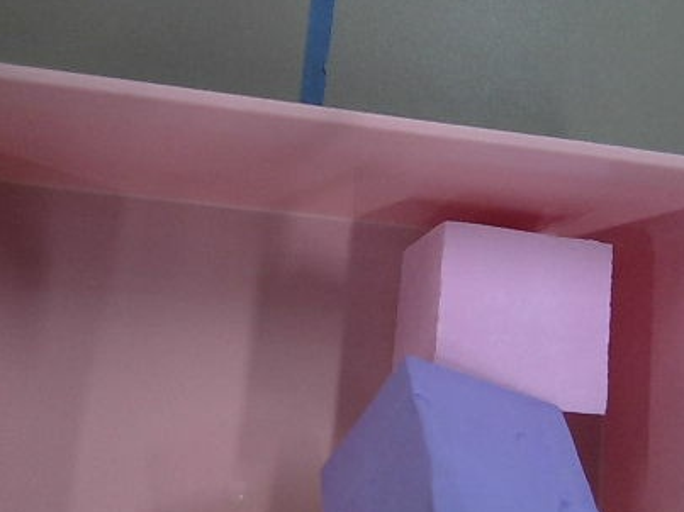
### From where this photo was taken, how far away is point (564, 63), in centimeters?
It's roughly 35.7 centimetres from the lens.

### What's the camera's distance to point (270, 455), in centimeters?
31.2 centimetres.

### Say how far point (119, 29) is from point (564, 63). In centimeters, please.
Just about 19.5 centimetres.

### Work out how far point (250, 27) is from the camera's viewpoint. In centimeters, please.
Somewhere near 33.8 centimetres.

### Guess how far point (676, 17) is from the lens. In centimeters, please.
Looks like 36.9 centimetres.

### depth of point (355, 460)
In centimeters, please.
About 24.3 centimetres.

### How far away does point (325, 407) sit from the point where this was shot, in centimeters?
31.8 centimetres or so.

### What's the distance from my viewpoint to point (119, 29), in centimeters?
Roughly 32.9 centimetres.

